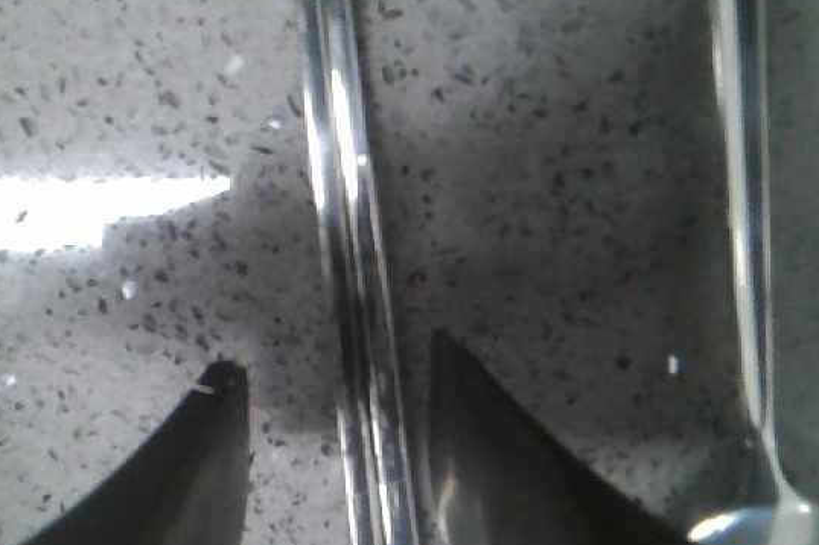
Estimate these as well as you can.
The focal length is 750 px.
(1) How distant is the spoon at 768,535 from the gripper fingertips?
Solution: Approximately 8.6 cm.
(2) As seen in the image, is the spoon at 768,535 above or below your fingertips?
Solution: Below.
